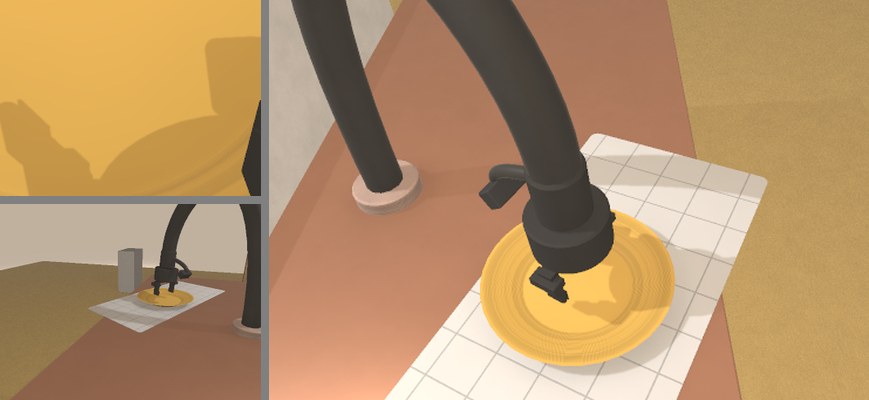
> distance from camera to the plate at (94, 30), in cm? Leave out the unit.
11.6
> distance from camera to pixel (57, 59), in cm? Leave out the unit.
12.0
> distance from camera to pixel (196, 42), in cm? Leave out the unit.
12.3
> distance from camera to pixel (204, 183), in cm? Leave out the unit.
15.9
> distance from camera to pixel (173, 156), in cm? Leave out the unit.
15.2
